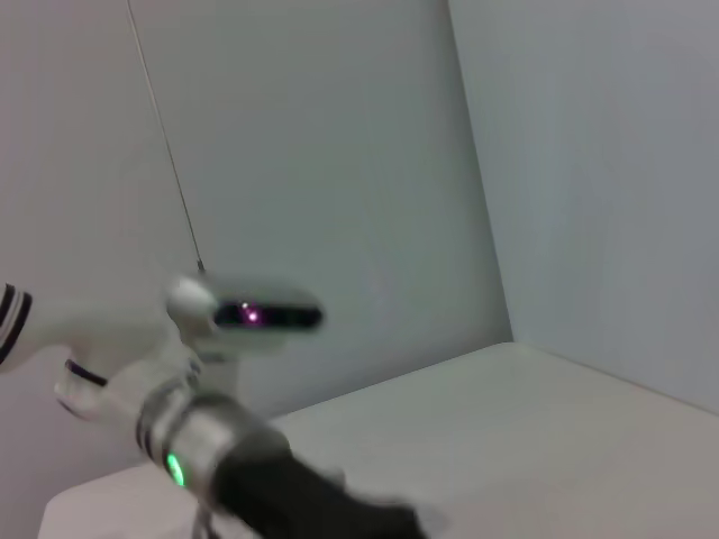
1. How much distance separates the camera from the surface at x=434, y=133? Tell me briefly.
Roughly 83.1 cm from the viewpoint.
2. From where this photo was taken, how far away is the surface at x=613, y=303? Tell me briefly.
About 68.4 cm from the camera.
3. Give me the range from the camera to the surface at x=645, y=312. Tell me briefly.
Roughly 64.5 cm.
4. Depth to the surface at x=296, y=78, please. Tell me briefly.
I'd estimate 76.8 cm.
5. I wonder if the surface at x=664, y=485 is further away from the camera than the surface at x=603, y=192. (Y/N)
N.
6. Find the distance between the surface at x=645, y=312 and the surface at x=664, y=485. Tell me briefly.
About 17.6 cm apart.
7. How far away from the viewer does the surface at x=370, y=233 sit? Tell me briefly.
Roughly 82.8 cm from the viewpoint.
